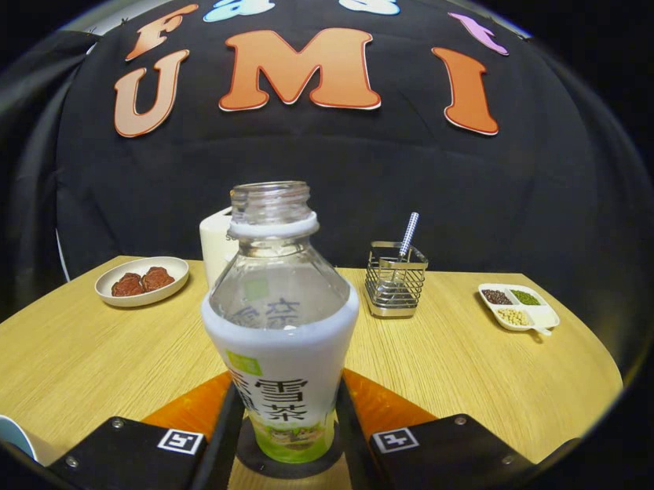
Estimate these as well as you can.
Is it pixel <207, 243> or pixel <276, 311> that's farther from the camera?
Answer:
pixel <207, 243>
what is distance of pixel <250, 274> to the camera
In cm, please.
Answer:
8.4
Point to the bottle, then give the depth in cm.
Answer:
<279, 328>, 7.5 cm
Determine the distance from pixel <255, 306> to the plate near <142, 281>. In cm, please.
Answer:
48.5
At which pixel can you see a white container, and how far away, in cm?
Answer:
<217, 246>, 26.9 cm
